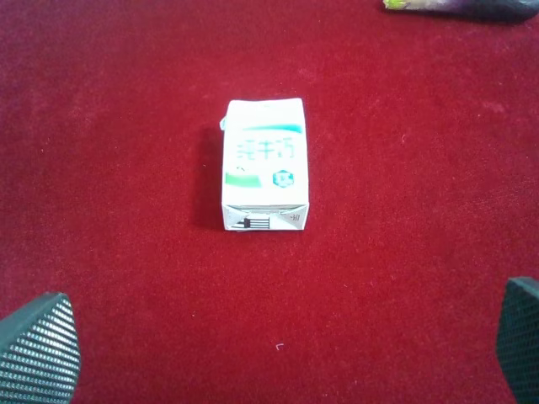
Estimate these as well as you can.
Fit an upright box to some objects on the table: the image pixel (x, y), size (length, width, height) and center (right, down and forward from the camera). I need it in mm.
1. white milk carton: [265, 171]; [107, 65, 43]; [-4, -30, 417] mm

